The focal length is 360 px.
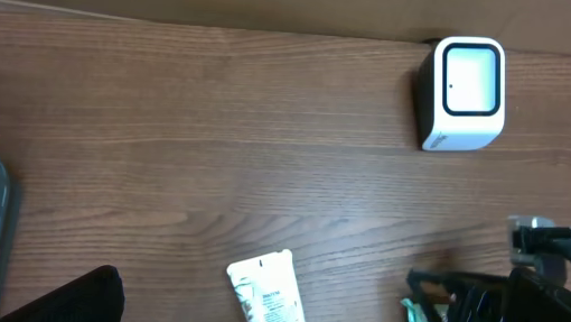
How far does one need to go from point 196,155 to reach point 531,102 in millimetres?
466

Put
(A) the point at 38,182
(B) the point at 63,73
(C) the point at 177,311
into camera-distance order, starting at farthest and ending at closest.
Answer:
(B) the point at 63,73 → (A) the point at 38,182 → (C) the point at 177,311

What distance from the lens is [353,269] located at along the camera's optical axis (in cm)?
41.7

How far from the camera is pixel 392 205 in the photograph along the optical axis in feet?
1.447

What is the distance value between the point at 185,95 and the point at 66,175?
16.4cm

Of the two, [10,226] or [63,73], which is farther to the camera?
[63,73]

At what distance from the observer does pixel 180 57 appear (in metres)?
0.486

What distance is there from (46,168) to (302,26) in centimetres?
36.4

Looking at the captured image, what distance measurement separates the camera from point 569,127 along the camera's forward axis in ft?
1.592

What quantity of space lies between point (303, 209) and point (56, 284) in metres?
0.278

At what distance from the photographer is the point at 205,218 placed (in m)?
0.427

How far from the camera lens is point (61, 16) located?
0.495 metres

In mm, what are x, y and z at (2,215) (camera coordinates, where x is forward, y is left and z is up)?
(386, 287, -56)

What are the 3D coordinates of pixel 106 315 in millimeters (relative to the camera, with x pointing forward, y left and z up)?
(93, 44, -38)

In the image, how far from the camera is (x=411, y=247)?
42.8 cm

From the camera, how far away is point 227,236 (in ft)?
1.386

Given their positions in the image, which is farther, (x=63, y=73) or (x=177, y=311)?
(x=63, y=73)

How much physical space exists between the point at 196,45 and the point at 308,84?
159mm

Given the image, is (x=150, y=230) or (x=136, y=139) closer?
(x=150, y=230)

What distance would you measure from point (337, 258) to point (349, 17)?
31.2 cm

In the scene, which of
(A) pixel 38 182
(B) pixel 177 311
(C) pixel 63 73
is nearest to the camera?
(B) pixel 177 311

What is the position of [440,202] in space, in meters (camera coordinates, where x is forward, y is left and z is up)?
(0.445, -0.195, -0.052)

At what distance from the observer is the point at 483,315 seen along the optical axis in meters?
0.271
